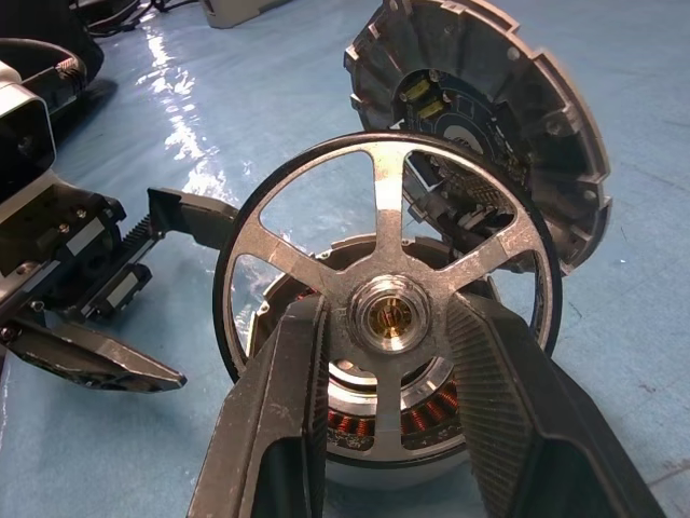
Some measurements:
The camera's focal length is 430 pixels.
Out of point (417, 322) and point (220, 119), closest to the camera is point (417, 322).
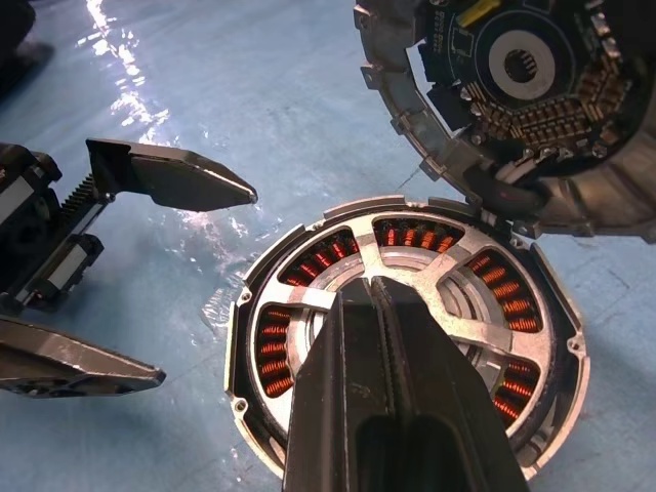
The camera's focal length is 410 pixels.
Out of point (432, 349) and point (186, 435), closest to the camera is point (432, 349).
